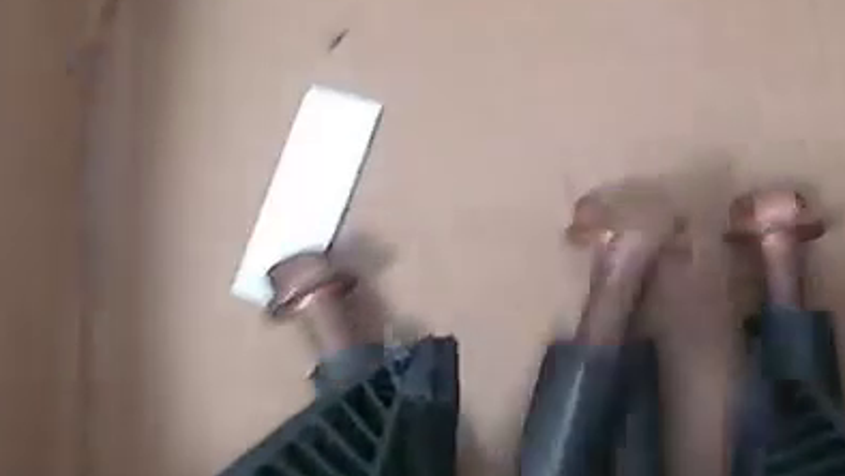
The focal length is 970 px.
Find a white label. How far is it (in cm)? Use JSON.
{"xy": [312, 194], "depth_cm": 21.5}
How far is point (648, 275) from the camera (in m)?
0.202
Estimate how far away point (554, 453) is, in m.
0.190
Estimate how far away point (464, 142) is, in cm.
21.6
